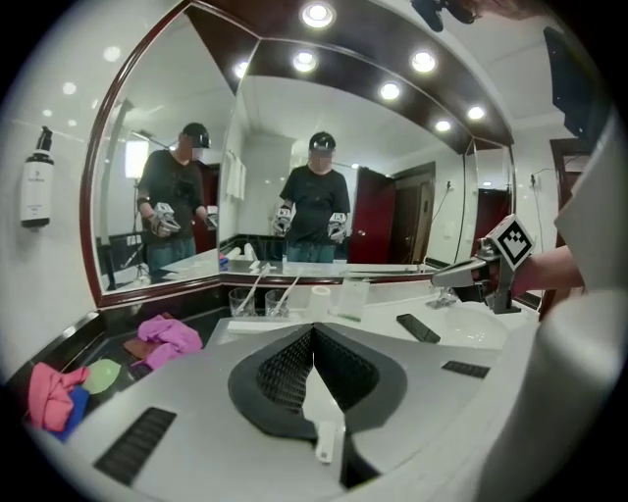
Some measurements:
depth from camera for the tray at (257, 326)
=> 33.9 centimeters
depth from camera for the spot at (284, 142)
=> 162.2 centimeters
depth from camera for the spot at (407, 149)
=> 140.2 centimeters
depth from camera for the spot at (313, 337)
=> 10.2 centimeters
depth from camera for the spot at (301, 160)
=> 174.6 centimeters
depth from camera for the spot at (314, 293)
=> 46.7 centimeters
